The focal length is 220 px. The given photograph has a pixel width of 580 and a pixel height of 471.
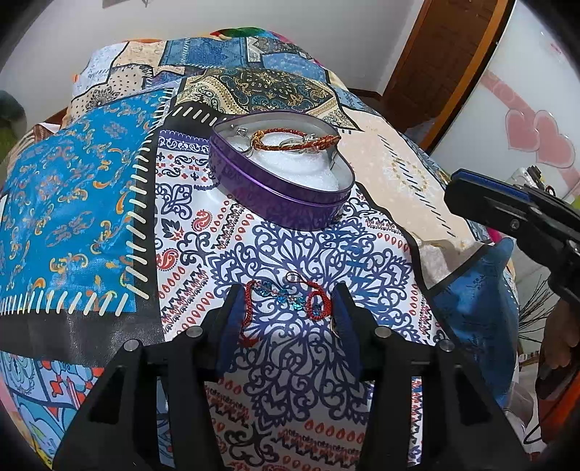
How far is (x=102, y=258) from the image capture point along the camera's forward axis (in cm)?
9.4

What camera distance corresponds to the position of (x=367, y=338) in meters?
0.075

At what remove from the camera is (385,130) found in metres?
0.293

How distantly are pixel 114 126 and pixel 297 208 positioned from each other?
219 mm

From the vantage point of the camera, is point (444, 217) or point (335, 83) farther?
point (335, 83)

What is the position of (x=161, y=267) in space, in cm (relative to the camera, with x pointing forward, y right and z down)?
(11.4, -7.6, 2.0)

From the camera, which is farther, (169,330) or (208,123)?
(208,123)

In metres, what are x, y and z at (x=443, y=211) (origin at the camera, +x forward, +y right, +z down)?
(0.213, 0.177, -0.026)

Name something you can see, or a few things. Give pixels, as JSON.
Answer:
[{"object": "patchwork quilt", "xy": [73, 217]}]

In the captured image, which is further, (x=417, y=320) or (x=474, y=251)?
(x=474, y=251)

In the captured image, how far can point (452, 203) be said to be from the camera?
0.086 m

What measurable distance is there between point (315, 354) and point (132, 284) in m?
0.106

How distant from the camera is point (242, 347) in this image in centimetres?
10.2

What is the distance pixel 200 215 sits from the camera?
14.7cm

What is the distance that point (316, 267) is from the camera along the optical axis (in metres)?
0.123

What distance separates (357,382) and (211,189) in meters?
0.158

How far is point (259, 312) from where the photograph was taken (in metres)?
0.112

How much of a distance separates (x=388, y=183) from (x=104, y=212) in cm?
25.5
